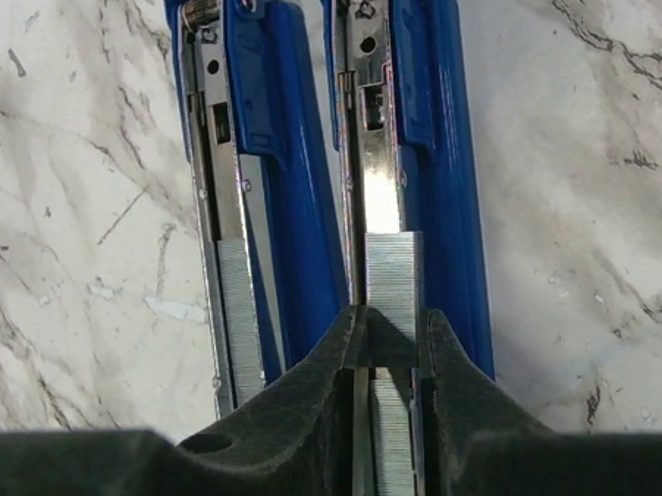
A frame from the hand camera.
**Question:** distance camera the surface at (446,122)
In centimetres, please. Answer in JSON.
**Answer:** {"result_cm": 16.0}

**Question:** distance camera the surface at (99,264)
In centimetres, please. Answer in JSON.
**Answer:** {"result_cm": 24.1}

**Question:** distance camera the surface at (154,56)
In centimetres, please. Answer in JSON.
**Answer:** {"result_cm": 22.3}

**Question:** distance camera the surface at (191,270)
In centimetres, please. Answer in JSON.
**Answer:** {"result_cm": 22.1}

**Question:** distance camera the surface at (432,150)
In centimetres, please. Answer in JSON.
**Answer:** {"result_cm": 15.8}

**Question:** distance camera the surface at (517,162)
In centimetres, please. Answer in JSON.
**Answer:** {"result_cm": 16.5}

